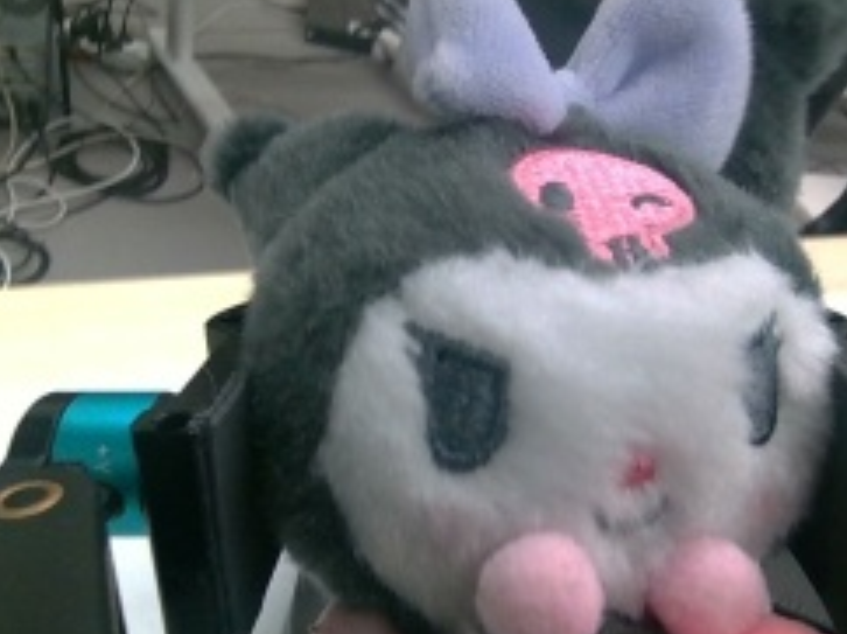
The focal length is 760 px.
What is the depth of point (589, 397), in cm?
7.2
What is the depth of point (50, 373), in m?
0.27
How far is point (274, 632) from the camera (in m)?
0.23
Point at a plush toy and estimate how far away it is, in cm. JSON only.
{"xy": [540, 345], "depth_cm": 7.2}
